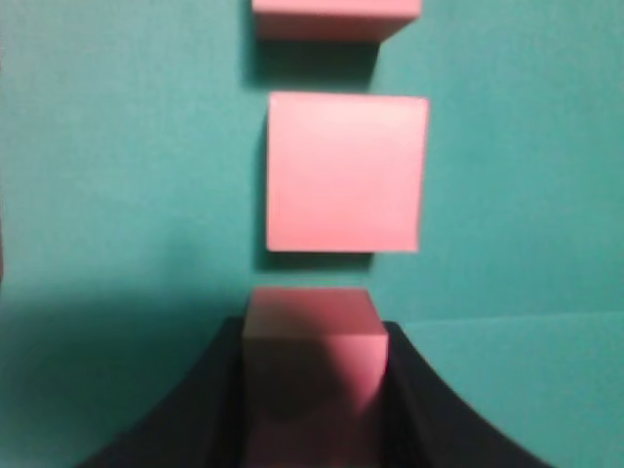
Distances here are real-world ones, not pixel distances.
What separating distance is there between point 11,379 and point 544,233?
14.3 centimetres

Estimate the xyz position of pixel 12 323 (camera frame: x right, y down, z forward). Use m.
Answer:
(-0.074, 0.026, 0.118)

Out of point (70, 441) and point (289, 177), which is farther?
point (70, 441)

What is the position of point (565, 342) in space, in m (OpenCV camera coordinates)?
(0.072, 0.036, 0.138)

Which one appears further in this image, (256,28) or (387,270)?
(387,270)

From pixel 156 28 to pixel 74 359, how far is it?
0.084 metres

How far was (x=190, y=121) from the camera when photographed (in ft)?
0.373

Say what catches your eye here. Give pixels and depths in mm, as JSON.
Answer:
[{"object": "cube", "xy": [312, 332], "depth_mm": 96}]

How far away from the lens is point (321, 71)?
0.115 meters

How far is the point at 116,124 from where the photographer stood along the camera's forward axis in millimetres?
112

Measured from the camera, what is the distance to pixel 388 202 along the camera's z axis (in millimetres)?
93

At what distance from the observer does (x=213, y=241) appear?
0.120 meters

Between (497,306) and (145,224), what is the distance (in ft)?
0.314

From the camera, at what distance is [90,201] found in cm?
11.5

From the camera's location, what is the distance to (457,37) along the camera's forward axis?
0.117 m

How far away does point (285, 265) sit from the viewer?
0.404 feet

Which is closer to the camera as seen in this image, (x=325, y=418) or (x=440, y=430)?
(x=440, y=430)

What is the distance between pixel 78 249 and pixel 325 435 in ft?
0.237
